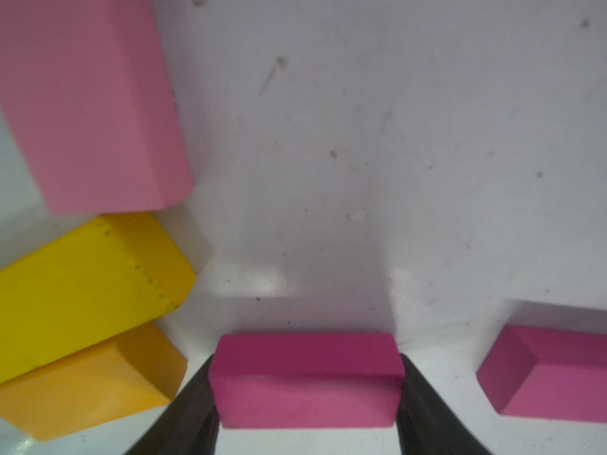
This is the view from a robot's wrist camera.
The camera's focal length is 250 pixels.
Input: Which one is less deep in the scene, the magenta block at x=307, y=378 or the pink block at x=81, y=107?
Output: pink block
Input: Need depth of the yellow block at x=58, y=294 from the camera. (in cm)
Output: 7.2
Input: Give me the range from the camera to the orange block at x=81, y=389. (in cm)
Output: 8.8
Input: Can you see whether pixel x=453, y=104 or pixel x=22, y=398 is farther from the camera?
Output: pixel x=22, y=398
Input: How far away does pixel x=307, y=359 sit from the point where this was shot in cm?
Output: 8.3
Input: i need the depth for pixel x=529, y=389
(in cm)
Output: 8.4
